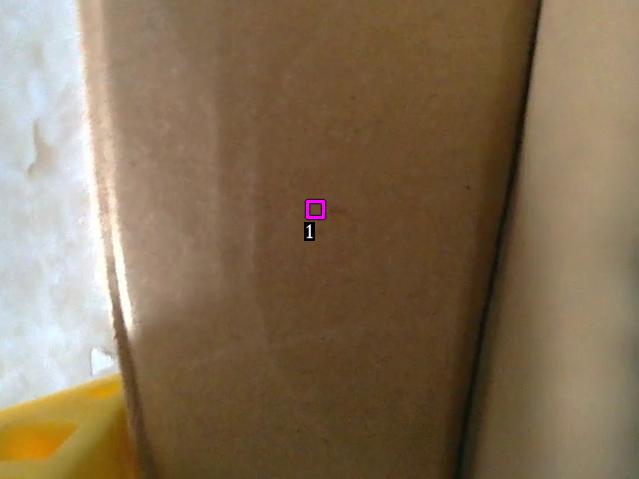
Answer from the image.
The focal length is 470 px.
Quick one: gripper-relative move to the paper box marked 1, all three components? To touch the paper box marked 1, the robot must shift its gripper 0.1 cm right, 4.8 cm up and 1.8 cm back.
